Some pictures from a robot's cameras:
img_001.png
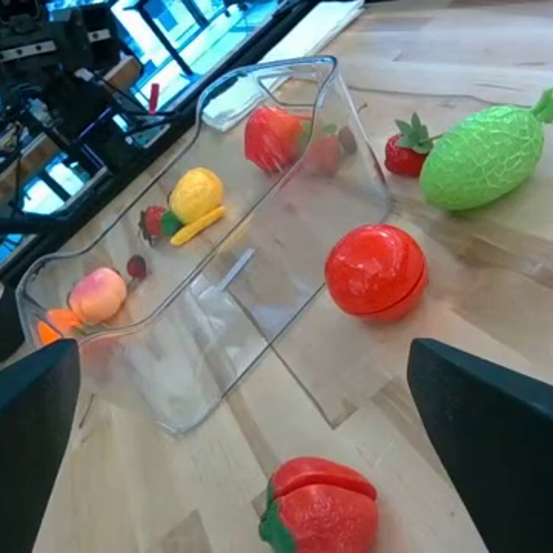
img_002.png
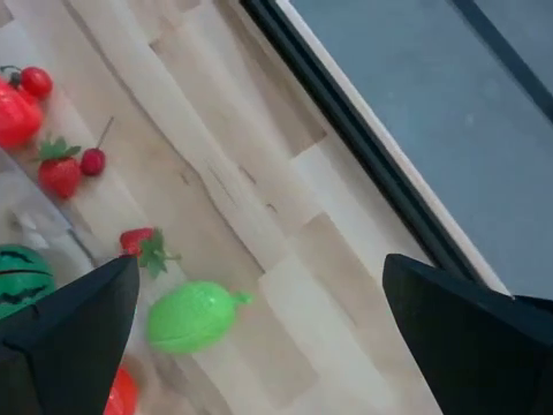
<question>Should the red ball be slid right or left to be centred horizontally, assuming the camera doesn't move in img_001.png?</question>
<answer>Left</answer>
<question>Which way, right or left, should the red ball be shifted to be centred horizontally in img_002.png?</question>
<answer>Right</answer>
